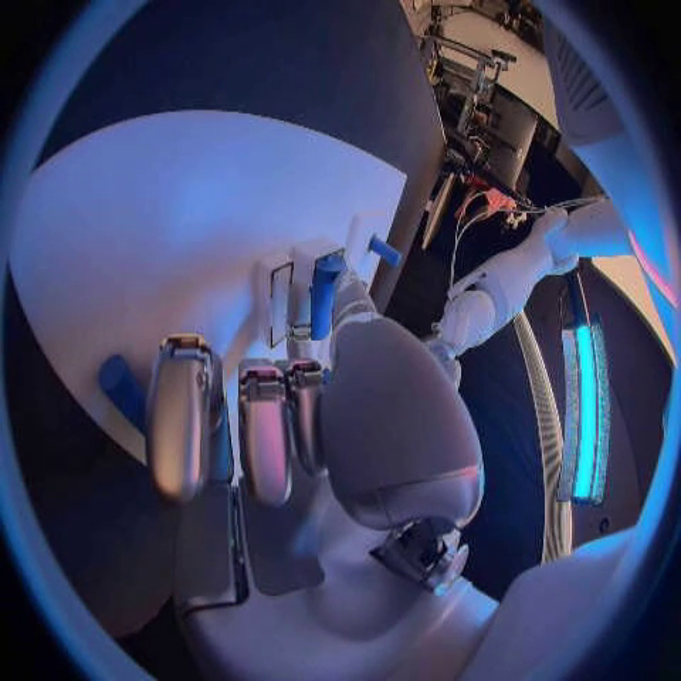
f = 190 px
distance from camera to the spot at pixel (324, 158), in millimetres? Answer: 109
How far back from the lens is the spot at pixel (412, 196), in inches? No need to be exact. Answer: 13
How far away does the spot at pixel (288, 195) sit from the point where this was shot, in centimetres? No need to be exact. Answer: 10
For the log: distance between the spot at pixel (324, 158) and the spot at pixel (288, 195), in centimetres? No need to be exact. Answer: 4
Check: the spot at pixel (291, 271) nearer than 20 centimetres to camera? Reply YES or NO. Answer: YES.
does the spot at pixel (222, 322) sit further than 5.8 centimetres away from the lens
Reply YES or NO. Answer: YES.
